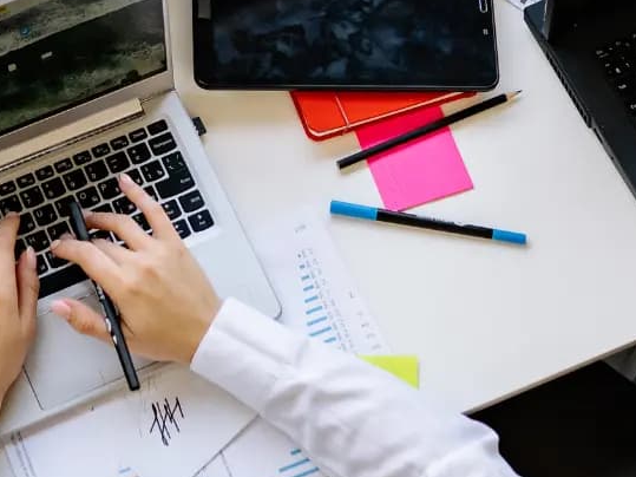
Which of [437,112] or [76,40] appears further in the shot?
[437,112]

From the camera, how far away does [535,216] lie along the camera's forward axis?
1.16 m

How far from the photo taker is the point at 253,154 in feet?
3.81

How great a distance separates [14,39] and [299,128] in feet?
1.01

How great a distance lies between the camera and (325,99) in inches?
46.4

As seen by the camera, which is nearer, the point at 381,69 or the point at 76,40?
the point at 76,40

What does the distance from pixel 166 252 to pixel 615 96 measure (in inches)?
17.2

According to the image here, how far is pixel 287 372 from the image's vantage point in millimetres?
1045

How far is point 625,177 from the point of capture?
118 cm

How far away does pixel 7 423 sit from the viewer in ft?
3.48

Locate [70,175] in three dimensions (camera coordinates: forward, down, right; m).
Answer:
(1.11, -0.06, -0.22)

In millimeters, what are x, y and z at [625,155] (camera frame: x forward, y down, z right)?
(1171, -75, 274)

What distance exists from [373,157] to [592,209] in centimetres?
20

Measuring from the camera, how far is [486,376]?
1.12m

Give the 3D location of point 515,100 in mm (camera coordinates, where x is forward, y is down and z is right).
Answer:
(1202, -128, 181)

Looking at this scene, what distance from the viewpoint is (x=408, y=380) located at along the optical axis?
1.11 metres

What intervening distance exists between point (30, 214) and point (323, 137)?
0.91 feet

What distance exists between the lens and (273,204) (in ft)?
3.78

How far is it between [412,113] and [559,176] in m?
0.15

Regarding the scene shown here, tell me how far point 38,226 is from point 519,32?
49cm
